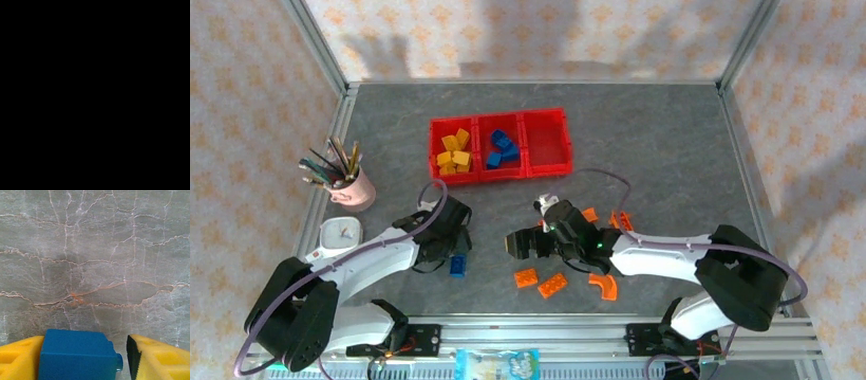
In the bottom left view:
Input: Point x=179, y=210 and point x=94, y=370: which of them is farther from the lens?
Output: My answer is point x=179, y=210.
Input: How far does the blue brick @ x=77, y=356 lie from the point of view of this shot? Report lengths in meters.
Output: About 0.071m from the camera.
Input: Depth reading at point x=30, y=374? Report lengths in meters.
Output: 0.069m, roughly.
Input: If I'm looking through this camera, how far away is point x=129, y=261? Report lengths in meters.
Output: I'd estimate 0.108m.
